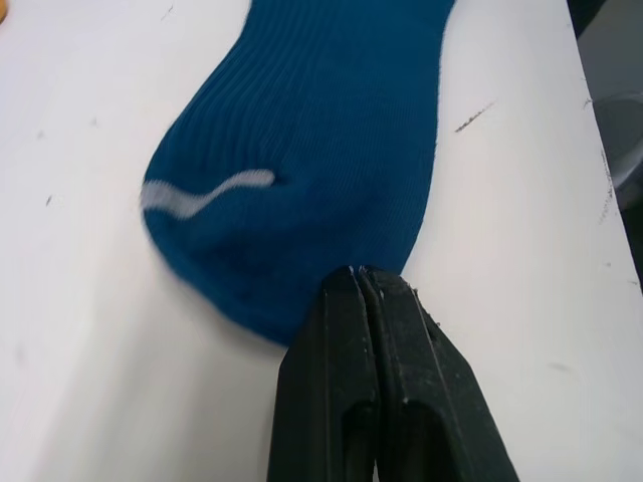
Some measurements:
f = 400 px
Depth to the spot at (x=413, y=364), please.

Approximately 61 mm.

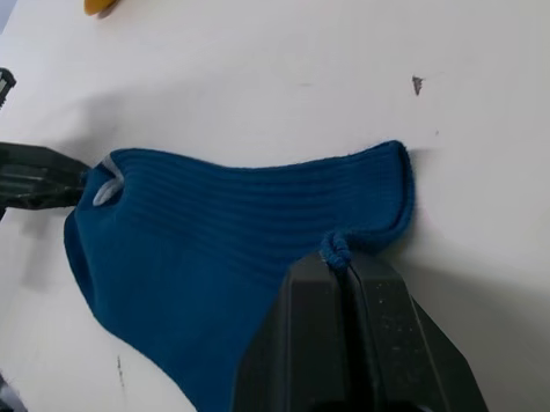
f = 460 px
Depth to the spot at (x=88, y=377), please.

Approximately 195 mm.

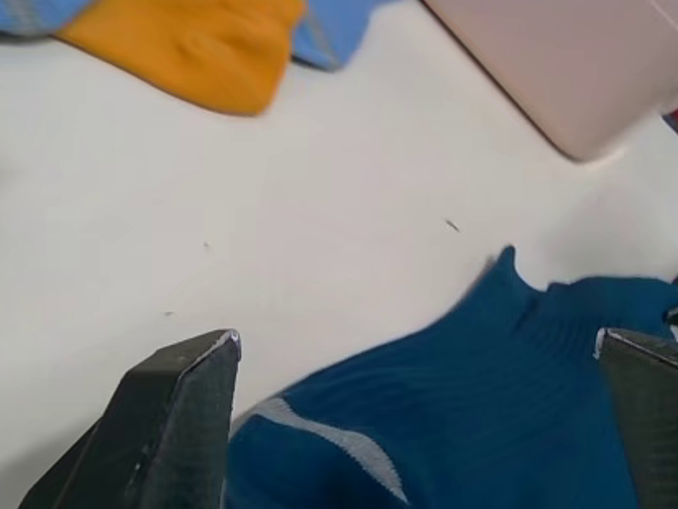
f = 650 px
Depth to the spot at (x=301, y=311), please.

Approximately 194 mm.

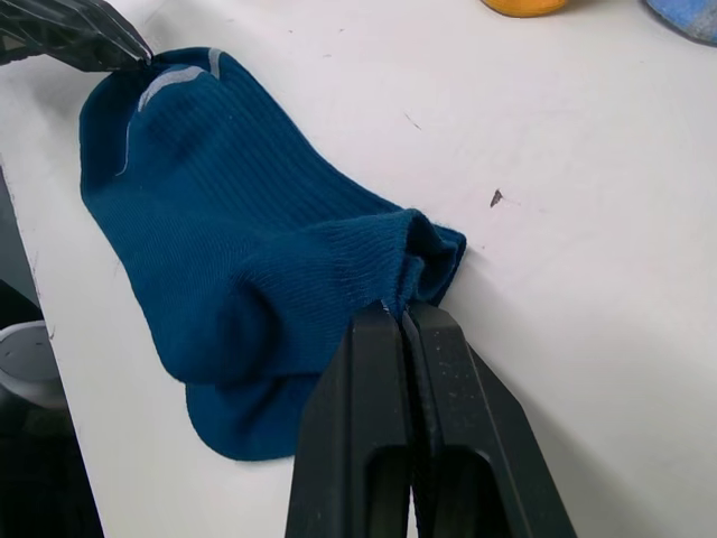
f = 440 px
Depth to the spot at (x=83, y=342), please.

Approximately 168 mm.

